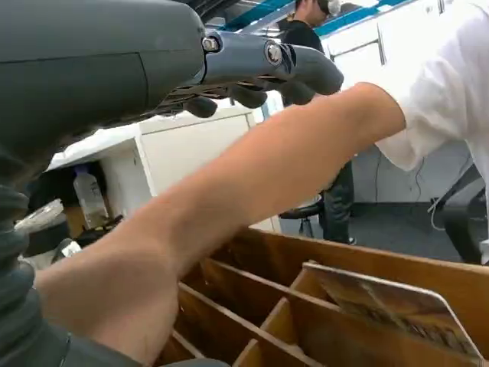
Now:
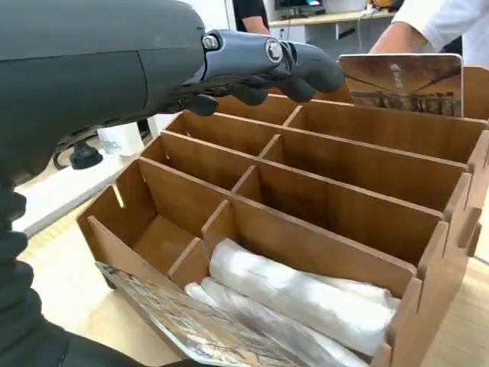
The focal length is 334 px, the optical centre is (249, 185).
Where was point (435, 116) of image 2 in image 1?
[442, 348]
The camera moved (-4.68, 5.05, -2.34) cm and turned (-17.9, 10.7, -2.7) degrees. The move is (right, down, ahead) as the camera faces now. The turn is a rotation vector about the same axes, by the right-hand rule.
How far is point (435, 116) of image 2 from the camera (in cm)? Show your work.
Match in image 1: (442, 348)
Lens distortion: small
With the camera's turn undone = (442, 348) rotated by (17.9, -10.7, 2.7) degrees = (349, 231)
Shift in y = 231 - 116 = 115 px
Pixels from centre = 231 - 185 = 46 px
Depth = (focal length · move down - pixels from centre · move ahead) / shift = (334 · 5.05 - 46 · (-2.34)) / 115 = (1686.7 - (-107.64)) / 115 = 1794.34 / 115 = 15.6 cm
